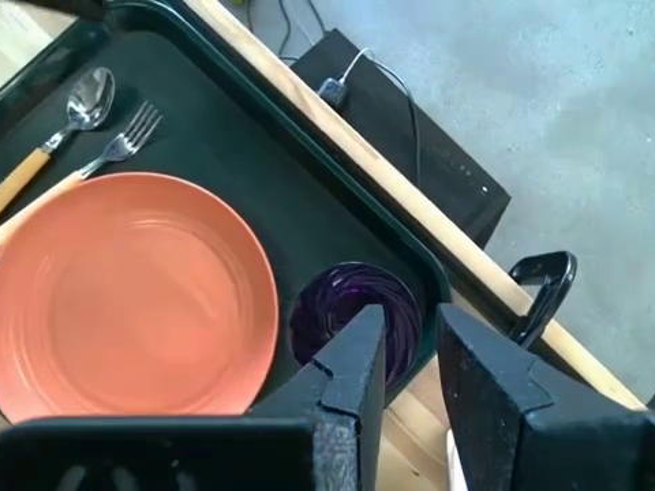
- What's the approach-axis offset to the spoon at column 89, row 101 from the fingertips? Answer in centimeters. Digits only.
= 33.6
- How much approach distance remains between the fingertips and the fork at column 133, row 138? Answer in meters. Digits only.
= 0.331
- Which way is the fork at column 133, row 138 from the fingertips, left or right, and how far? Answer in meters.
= 0.240 left
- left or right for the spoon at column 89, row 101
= left
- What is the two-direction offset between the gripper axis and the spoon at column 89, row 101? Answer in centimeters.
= 27.8 left; 3.8 up
